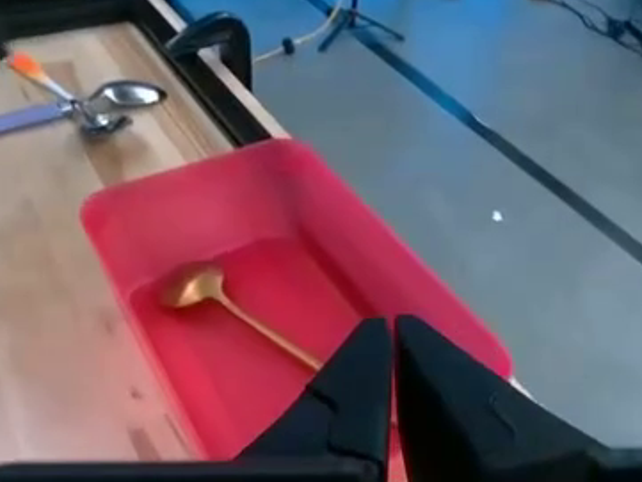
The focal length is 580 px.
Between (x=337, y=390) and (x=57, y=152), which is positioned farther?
(x=57, y=152)

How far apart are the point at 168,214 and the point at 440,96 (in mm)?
2049

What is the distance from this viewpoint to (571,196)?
72.53 inches

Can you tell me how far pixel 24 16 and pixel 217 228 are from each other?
13.20 inches

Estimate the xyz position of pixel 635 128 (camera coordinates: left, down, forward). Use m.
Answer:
(-1.214, -0.432, 2.178)

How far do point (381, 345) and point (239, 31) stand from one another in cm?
47.0

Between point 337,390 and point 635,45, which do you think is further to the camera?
point 635,45

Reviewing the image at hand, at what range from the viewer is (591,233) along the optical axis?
67.78 inches

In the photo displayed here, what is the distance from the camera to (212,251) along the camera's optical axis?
0.341 metres

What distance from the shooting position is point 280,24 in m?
2.535

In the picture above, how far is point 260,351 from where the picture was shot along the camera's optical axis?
1.000 ft

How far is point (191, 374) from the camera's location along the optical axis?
294 mm

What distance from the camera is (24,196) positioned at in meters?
0.375

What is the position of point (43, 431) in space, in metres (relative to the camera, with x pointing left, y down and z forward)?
(0.127, 0.087, 0.267)

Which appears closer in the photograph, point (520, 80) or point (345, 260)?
point (345, 260)

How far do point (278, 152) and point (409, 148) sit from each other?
1.682 m

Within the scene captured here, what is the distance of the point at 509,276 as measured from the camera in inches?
61.62

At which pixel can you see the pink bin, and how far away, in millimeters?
(290, 212), 351 millimeters

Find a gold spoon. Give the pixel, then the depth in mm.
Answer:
(224, 305), 317 mm
